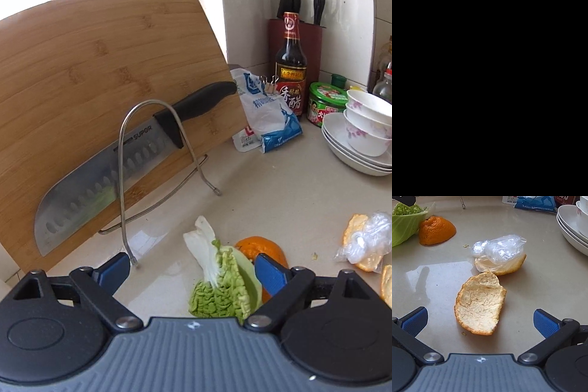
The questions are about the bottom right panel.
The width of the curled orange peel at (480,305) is 5cm.
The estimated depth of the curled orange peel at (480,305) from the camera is 19cm.
